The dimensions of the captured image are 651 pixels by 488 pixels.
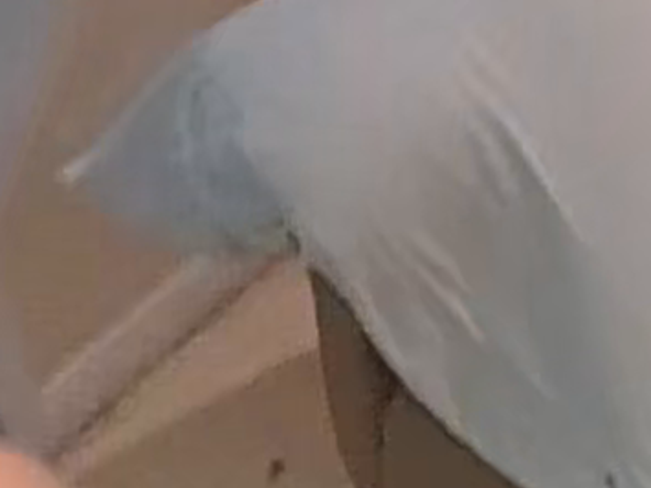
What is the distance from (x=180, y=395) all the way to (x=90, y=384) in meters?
0.12

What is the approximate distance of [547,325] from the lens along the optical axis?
99.7 centimetres

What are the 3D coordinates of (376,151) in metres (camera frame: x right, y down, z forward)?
(0.037, -0.065, 1.028)

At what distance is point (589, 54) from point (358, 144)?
173 millimetres

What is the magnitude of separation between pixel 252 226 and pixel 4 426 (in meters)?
0.74

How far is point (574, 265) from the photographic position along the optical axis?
97.2 centimetres

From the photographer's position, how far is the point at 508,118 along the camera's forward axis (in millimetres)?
980

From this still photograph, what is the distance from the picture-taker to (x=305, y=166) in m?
1.05

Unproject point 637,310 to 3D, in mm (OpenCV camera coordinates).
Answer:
(210, 45, 962)

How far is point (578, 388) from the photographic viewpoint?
3.245 feet

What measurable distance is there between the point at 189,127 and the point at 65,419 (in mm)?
728

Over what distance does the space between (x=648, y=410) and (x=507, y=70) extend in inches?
9.90

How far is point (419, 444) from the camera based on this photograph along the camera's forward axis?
1.46 meters

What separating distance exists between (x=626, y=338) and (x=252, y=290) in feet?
3.07

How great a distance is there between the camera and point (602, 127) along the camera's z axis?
963mm

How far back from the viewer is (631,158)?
957 millimetres

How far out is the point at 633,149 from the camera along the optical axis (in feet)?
3.14

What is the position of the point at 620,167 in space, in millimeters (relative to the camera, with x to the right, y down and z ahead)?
(197, -51, 956)
